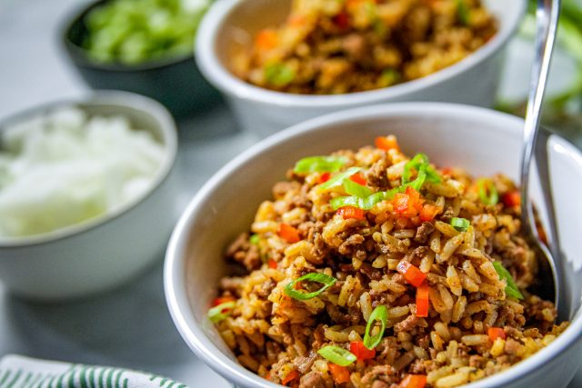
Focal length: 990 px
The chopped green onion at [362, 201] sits 32.1 cm from the camera.
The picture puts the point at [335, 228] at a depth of 31.8 cm.
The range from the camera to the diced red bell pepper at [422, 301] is 30.4 cm.
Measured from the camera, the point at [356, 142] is 38.1 cm away.
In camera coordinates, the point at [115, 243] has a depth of 41.4 cm.
